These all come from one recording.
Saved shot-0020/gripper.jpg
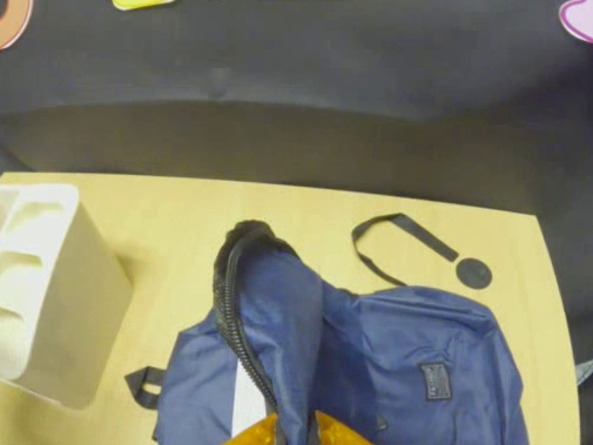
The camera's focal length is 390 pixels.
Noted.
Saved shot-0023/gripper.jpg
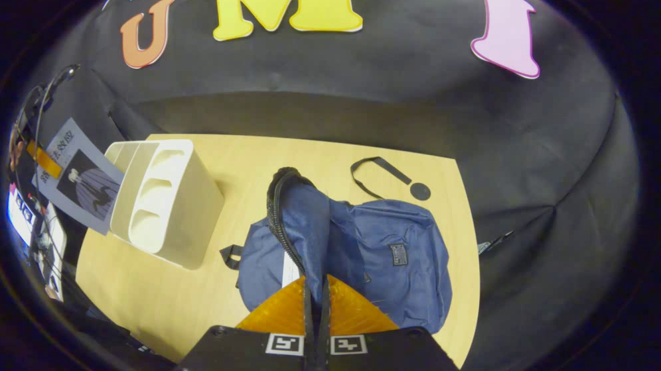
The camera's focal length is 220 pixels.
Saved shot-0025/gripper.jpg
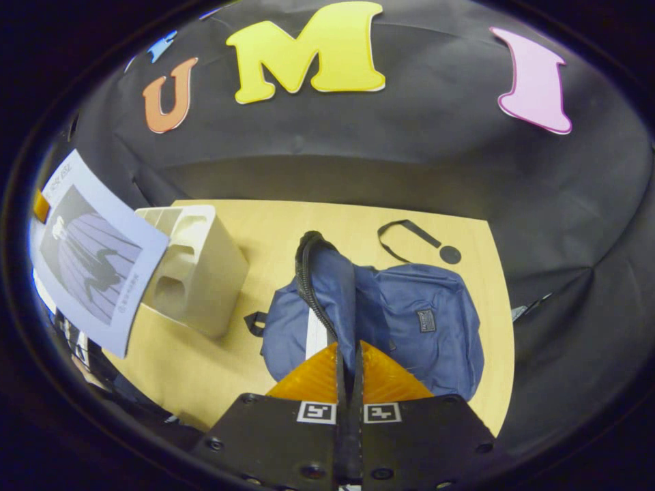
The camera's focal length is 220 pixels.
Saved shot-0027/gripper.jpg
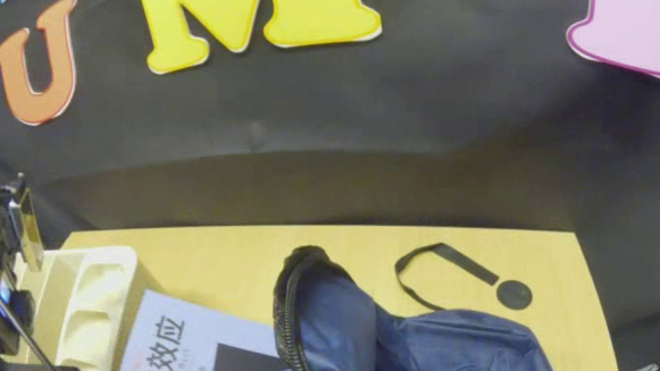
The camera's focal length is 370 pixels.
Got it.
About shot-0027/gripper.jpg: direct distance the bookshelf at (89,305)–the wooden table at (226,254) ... 31.6 cm
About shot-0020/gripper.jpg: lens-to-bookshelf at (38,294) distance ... 31.8 cm
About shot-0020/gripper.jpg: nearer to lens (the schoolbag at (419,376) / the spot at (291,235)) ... the schoolbag at (419,376)
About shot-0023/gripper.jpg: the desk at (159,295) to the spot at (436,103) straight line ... 83.5 cm
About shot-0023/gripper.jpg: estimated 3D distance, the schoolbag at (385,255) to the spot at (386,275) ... 4.2 cm
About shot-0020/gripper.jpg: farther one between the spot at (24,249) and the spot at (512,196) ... the spot at (512,196)
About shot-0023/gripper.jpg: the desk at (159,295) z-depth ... 32.8 cm
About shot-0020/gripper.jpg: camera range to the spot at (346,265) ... 53.5 cm
